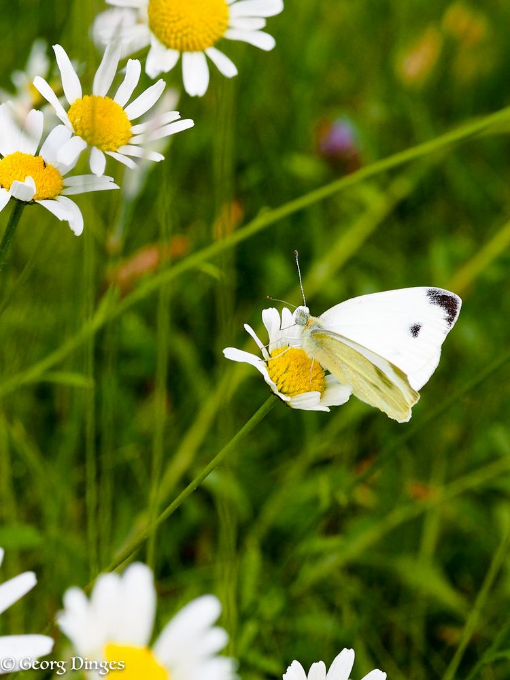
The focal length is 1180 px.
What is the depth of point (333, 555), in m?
0.309
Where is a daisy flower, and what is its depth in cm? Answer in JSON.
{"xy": [109, 111], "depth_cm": 20.7}
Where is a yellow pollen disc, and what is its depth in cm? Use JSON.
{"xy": [100, 122], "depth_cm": 20.4}
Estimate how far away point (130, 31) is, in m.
0.226
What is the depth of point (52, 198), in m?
0.205
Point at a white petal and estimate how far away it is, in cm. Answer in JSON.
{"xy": [137, 606], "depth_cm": 15.4}
